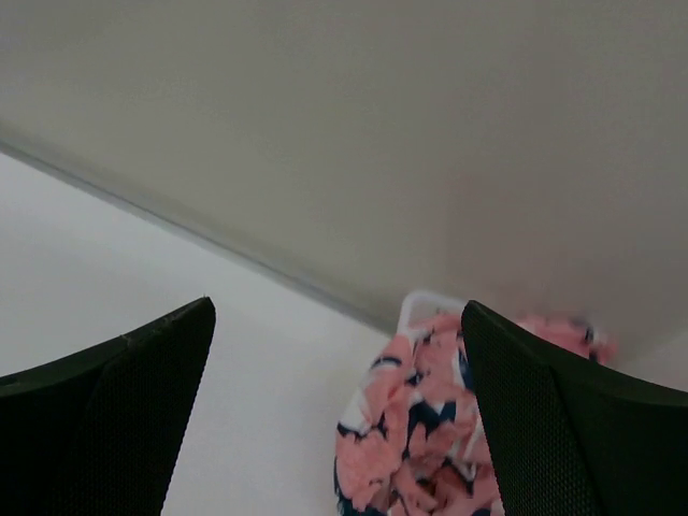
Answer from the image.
(1) Along the gripper's pointing direction, how far is the fingertip plane from the point at (419, 453)?
Solution: 2.4 centimeters
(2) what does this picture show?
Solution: a crumpled pink, navy and white patterned cloth on a pale surface by a plain wall, with two dark gripper fingers in front.
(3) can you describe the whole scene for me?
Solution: it's a dim, slightly blurry view of a pale flat surface meeting a plain greyish wall. a bunched-up piece of fabric in pink, navy and white sits toward the lower right, with a rounded white edge showing behind it. two dark gripper fingers poke in from the lower left and lower right, the right one covering part of the fabric.
